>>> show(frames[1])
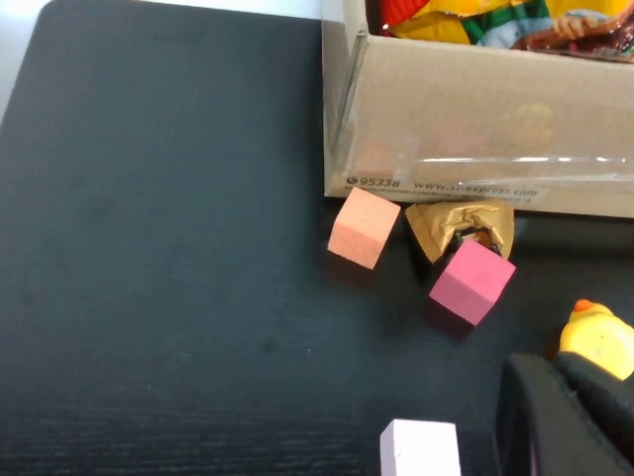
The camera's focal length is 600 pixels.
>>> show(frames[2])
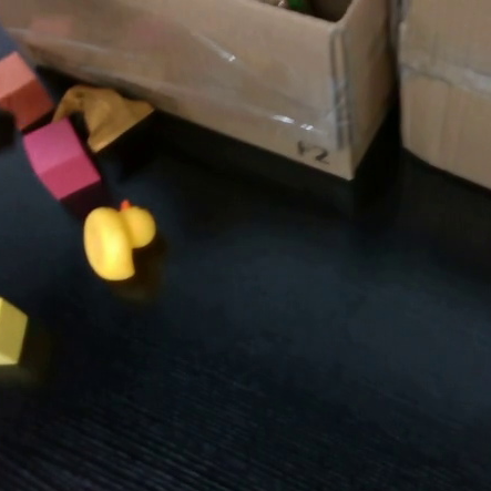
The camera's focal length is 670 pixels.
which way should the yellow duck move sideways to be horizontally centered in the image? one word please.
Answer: right
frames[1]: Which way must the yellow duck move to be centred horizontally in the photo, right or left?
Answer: left
